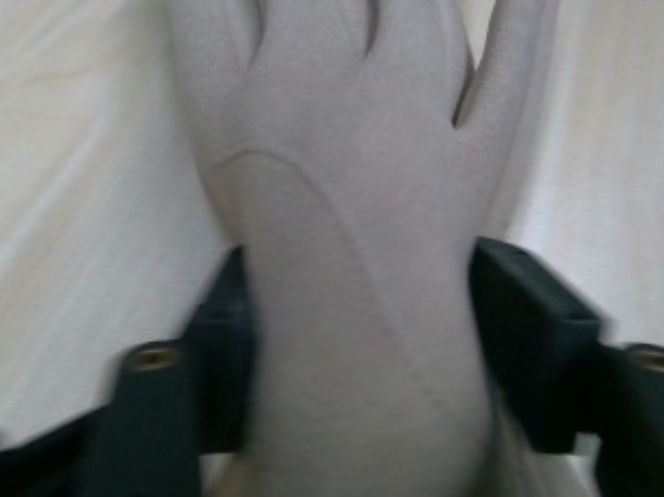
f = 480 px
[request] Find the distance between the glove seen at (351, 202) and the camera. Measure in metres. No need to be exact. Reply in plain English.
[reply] Estimated at 0.09m.
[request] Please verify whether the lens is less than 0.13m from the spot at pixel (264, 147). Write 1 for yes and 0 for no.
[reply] 1
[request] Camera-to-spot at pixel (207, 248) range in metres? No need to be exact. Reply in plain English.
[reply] That's 0.12m.
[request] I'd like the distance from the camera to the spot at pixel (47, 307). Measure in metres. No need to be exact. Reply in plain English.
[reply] Close to 0.11m.
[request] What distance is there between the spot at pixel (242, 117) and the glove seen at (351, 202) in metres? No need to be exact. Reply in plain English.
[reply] About 0.03m.
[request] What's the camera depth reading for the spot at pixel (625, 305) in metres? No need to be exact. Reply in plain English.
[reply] It's about 0.12m away.
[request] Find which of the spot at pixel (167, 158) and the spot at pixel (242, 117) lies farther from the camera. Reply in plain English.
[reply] The more distant is the spot at pixel (167, 158).
